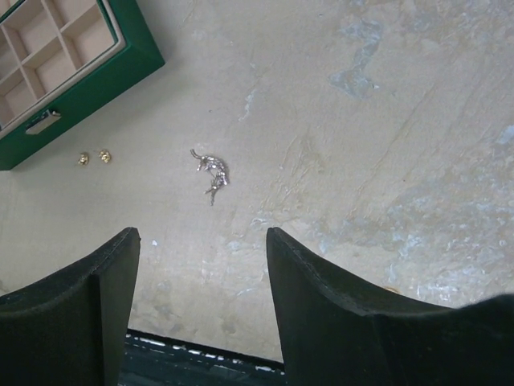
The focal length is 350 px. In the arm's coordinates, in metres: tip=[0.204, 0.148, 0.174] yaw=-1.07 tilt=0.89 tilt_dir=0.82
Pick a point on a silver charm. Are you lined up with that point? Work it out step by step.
Silver charm: at (212, 164)
Going straight down, the gripper lands at: (272, 204)
Offset right in the picture ≈ -0.054 m
Offset up in the picture ≈ 0.035 m
Picture right, in the arm's axes = (cos(yaw), sin(yaw)) = (cos(-1.07), sin(-1.07)) = (0.480, -0.877)
Picture up, in the arm's axes = (-sin(yaw), cos(yaw)) = (0.877, 0.480)
Move = offset right × picture right + offset up × picture up = -0.054 × (0.480, -0.877) + 0.035 × (0.877, 0.480) = (0.005, 0.064) m
New position = tip + move = (0.204, 0.148) + (0.005, 0.064) = (0.209, 0.212) m
Length of the move = √(0.005² + 0.064²) = 0.064 m
Lined up (within 0.02 m)? 0.064 ≥ 0.02, so no
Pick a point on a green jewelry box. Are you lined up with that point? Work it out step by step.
Green jewelry box: at (67, 51)
Going straight down, the gripper lands at: (272, 204)
Offset right in the picture ≈ -0.165 m
Offset up in the picture ≈ 0.131 m
Picture right, in the arm's axes = (cos(yaw), sin(yaw)) = (cos(-1.07), sin(-1.07)) = (0.480, -0.877)
Picture up, in the arm's axes = (-sin(yaw), cos(yaw)) = (0.877, 0.480)
Move = offset right × picture right + offset up × picture up = -0.165 × (0.480, -0.877) + 0.131 × (0.877, 0.480) = (0.036, 0.208) m
New position = tip + move = (0.204, 0.148) + (0.036, 0.208) = (0.240, 0.356) m
Length of the move = √(0.036² + 0.208²) = 0.211 m
Lined up (within 0.02 m)? 0.211 ≥ 0.02, so no
